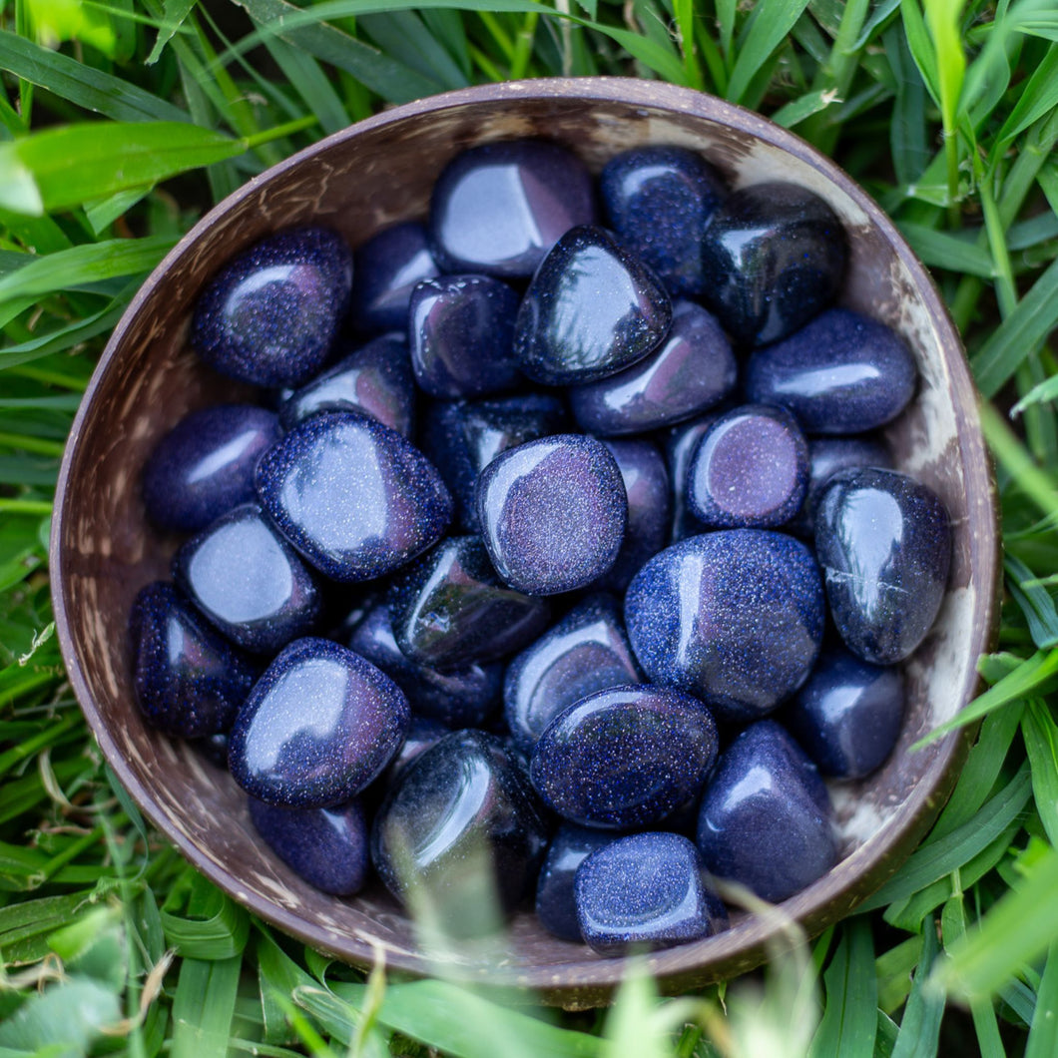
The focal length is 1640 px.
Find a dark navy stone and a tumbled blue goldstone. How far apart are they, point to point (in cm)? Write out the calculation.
Dark navy stone: at (460, 833), depth ≈ 21.2 cm
Tumbled blue goldstone: at (728, 618), depth ≈ 21.3 cm
Offset across the image ≈ 4.4 cm
Depth offset = 21.3 − 21.2 = 0.1 cm
Total distance = √(offset across the image² + depth offset²) = √(4.4² + 0.1²) = 4.4 cm
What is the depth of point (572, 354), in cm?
22.0
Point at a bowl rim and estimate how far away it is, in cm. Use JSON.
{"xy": [982, 559], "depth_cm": 20.2}
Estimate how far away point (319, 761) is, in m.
0.213
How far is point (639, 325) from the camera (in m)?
0.218
